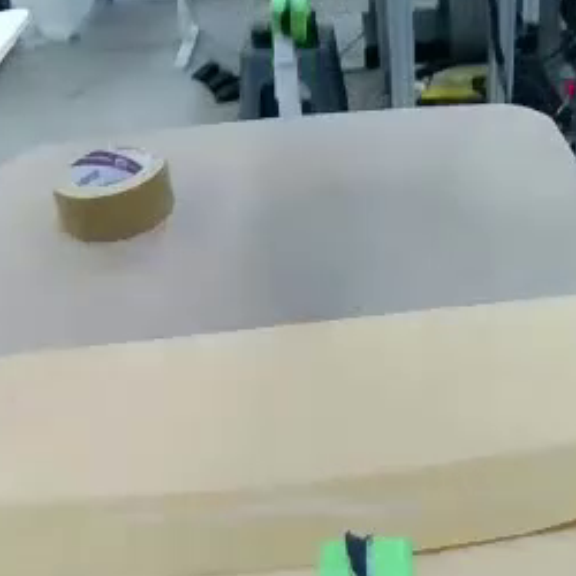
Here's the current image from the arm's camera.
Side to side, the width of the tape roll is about 10.1 cm.
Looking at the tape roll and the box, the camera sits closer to the box.
